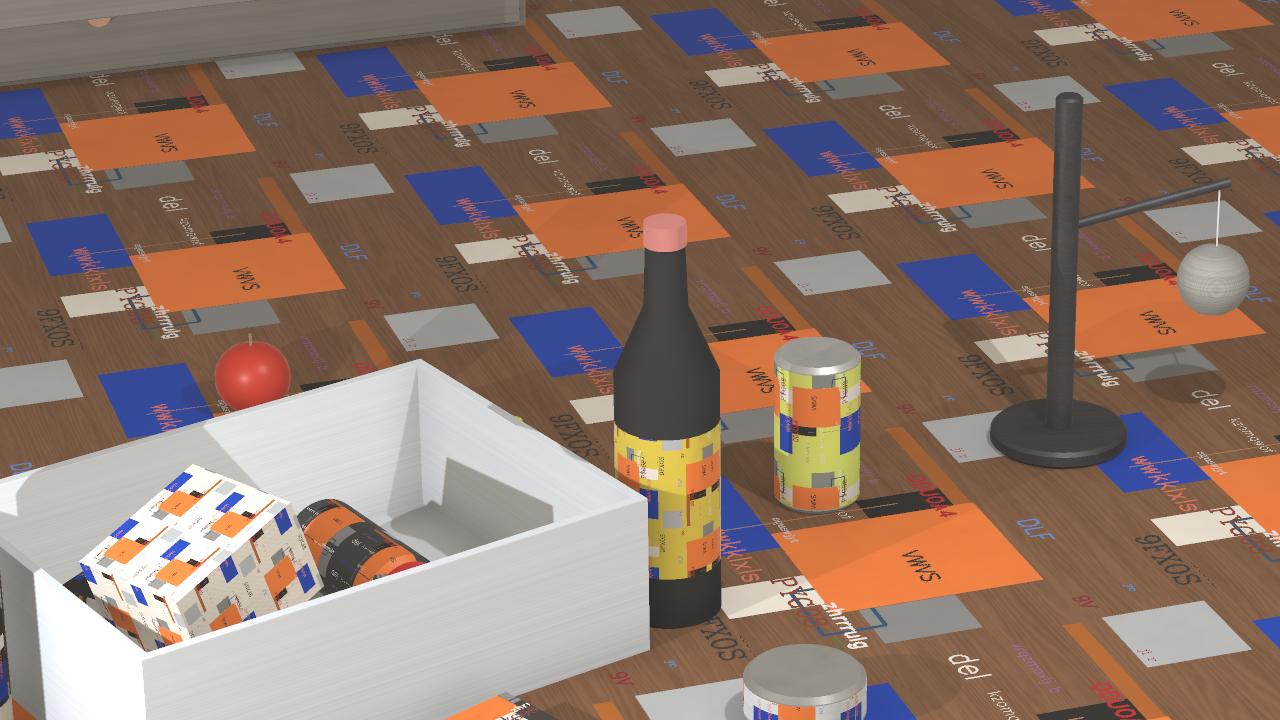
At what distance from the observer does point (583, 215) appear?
355.2 centimetres

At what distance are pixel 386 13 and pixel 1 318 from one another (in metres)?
0.748

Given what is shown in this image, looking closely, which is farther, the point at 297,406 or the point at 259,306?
the point at 259,306

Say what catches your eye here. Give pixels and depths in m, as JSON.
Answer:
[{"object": "bottle", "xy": [672, 434], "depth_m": 2.760}, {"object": "box", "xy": [200, 561], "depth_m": 2.602}]

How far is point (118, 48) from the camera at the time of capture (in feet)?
12.781

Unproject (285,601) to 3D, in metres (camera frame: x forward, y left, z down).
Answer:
(2.649, 0.240, 0.163)

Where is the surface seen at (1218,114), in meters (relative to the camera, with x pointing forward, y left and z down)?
(3.767, -0.556, -0.236)

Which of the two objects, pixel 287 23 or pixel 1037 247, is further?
pixel 287 23

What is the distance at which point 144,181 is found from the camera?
3.644 metres

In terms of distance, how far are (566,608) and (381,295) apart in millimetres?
714

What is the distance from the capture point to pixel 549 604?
8.940 ft

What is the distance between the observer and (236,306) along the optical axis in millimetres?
3372

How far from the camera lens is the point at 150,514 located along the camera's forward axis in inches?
104.64

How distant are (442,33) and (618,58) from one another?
0.197 metres

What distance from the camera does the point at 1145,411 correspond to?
3.151 meters

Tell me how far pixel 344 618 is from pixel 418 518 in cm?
36.6

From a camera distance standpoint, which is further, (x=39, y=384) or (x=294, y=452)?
(x=39, y=384)

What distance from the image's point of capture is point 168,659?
255.0 centimetres
